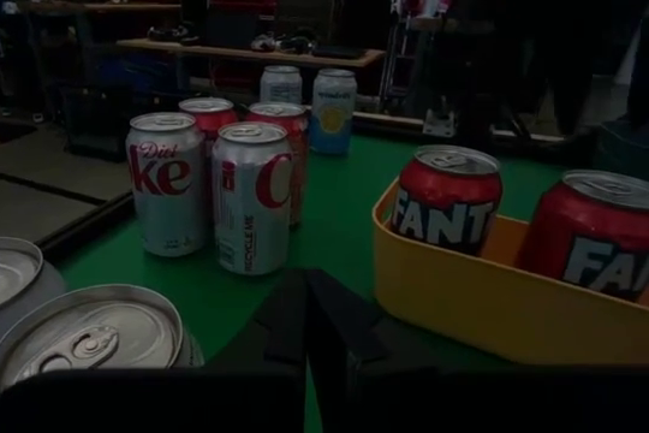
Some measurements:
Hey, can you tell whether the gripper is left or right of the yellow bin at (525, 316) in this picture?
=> left
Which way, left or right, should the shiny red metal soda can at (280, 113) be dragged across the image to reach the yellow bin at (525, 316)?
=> right
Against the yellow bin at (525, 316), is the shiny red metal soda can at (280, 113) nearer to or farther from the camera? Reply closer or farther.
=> farther
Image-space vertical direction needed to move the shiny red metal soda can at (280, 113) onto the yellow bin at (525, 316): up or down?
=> down
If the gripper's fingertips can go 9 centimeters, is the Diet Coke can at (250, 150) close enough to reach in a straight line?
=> No
